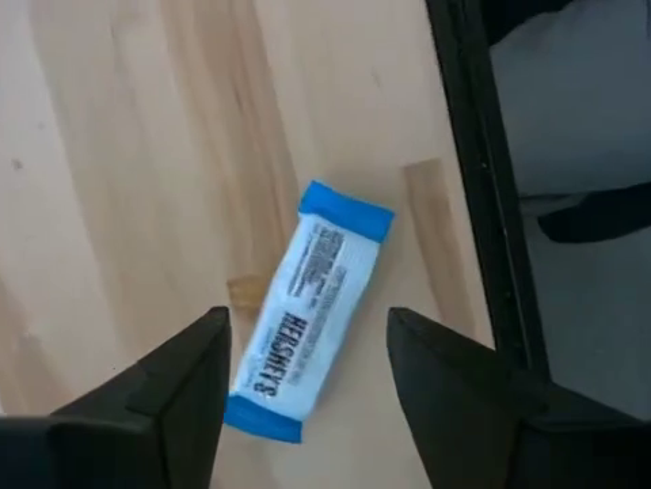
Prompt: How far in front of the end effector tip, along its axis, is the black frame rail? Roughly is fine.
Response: 7 cm.

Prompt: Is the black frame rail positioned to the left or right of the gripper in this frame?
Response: Right.

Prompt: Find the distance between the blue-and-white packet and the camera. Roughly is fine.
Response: 15 cm.

